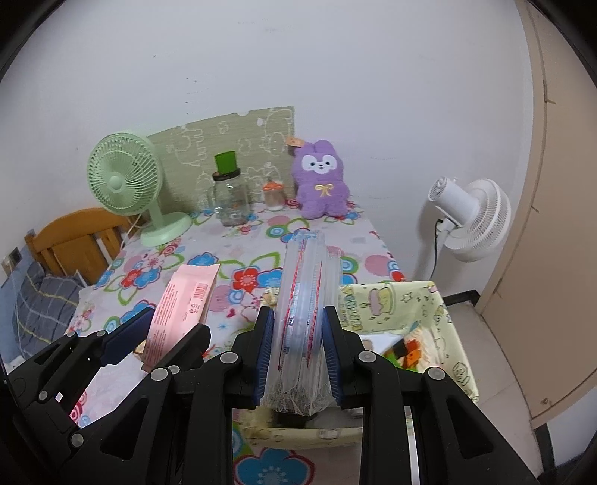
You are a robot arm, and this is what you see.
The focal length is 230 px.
Of the white fan at (474,220) and the green fan at (126,183), the one nearer the lens is the green fan.
Of the small bottle at (272,194) and the pale yellow box at (422,310), the one nearer the lens is the pale yellow box.
Of the purple plush at (323,179) and point (156,412), the one nearer the lens is point (156,412).
Of point (293,307) and point (250,92), the one nearer the lens is point (293,307).
Of point (331,355) and point (236,268), the one nearer the lens is point (331,355).
